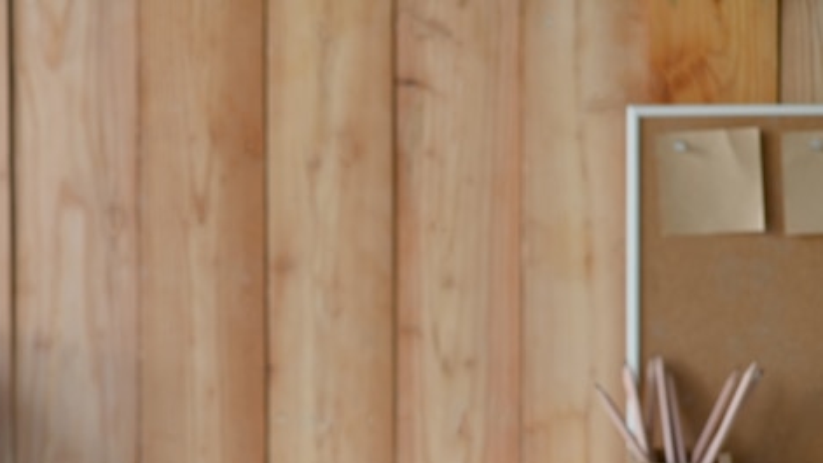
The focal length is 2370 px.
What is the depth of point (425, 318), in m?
2.149
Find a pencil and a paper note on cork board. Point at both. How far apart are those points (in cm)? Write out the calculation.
Pencil: pixel (664, 413), depth ≈ 206.4 cm
Paper note on cork board: pixel (710, 182), depth ≈ 212.1 cm
Gap in the image plane ≈ 21.1 cm
Depth gap = 212.1 - 206.4 = 5.7 cm
Total distance = √(gap in the image plane² + depth gap²) = √(21.1² + 5.7²) = 21.9 cm
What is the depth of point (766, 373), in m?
2.120
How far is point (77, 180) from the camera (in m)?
2.123
